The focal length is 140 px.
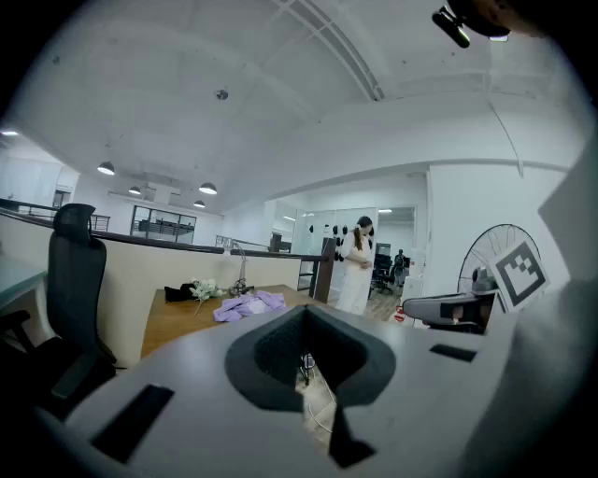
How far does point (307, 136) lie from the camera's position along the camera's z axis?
241.9 centimetres

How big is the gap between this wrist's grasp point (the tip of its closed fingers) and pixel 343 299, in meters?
1.802

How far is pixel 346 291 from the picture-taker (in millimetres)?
1667

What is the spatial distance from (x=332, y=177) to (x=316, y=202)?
2787 millimetres

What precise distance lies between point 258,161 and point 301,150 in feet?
5.791

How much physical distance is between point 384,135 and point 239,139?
3.210 m

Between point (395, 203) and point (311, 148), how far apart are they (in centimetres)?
232.2

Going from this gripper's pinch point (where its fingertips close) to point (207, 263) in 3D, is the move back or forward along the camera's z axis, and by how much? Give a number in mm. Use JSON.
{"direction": "forward", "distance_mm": 727}

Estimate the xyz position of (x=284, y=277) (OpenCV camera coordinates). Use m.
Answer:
(-0.164, 0.390, 1.307)

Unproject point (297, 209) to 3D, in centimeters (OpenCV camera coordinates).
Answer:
(-14.1, -96.0, 483.5)

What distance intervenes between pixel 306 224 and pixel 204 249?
14.065 feet

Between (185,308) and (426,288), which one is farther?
(426,288)

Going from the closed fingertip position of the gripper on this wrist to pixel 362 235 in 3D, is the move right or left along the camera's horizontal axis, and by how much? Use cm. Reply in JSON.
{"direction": "right", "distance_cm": 78.9}

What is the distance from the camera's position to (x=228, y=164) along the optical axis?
3822mm

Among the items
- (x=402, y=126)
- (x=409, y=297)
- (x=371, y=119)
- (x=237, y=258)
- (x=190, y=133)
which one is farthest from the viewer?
(x=190, y=133)

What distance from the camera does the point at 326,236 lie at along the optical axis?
4320 mm

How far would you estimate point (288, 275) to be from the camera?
1.342m

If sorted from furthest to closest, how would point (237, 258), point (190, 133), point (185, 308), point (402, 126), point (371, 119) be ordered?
point (190, 133) > point (371, 119) > point (402, 126) > point (237, 258) > point (185, 308)

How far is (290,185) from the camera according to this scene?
257.8 centimetres

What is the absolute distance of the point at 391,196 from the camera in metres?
3.059

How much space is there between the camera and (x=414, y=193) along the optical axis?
2.670 metres

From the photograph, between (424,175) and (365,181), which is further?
(365,181)

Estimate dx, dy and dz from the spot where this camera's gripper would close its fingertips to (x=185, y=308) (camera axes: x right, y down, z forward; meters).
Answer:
(-0.586, 0.304, 0.428)

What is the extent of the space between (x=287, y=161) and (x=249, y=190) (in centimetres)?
156.1

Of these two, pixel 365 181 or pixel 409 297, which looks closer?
pixel 409 297

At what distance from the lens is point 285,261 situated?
1.313 meters

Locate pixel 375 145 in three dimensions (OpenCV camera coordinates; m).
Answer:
(0.937, -1.177, 1.489)
